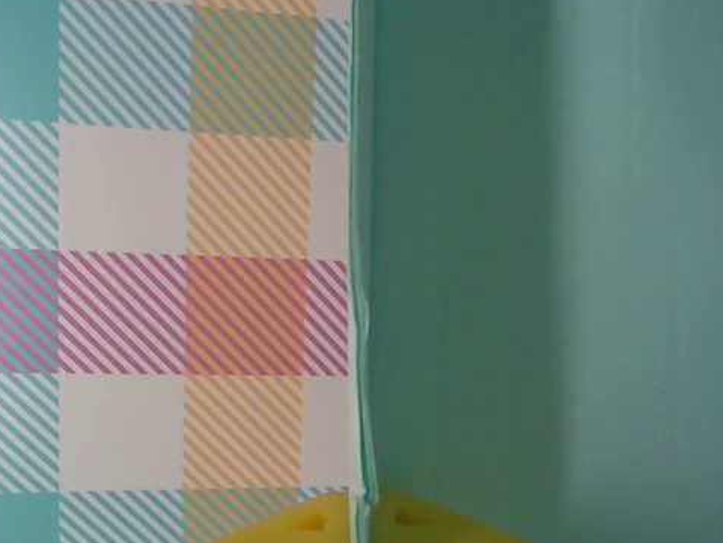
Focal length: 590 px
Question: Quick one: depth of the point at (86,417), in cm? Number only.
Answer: 42.0

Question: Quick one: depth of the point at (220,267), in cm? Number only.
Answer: 43.1

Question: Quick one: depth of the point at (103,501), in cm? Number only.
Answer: 42.4

